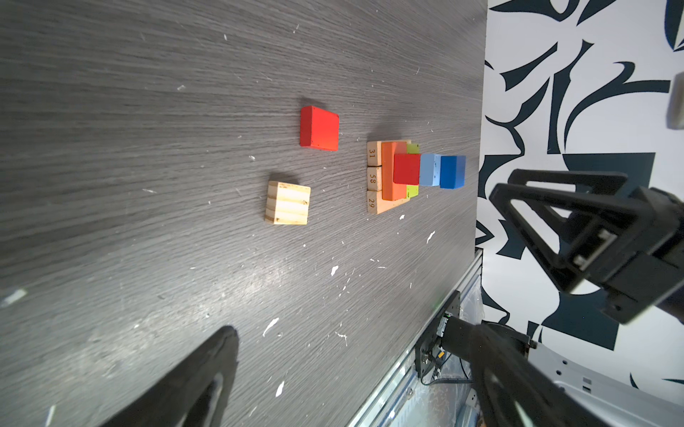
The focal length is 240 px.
**Question:** The tan cube near column 288, row 196 or the red cube near column 319, row 129 — which is the hand nearer to?
(A) the tan cube
(B) the red cube
**Answer:** A

**Question:** What left-right shift would put the TCP in line with the dark blue block near column 452, row 175?
(A) left 102 mm
(B) right 102 mm
**Answer:** B

**Question:** How far forward of the tool tip is the dark blue block near column 452, row 175, along the tool axis?
(A) 342 mm
(B) 747 mm
(C) 72 mm
(D) 157 mm
**Answer:** D

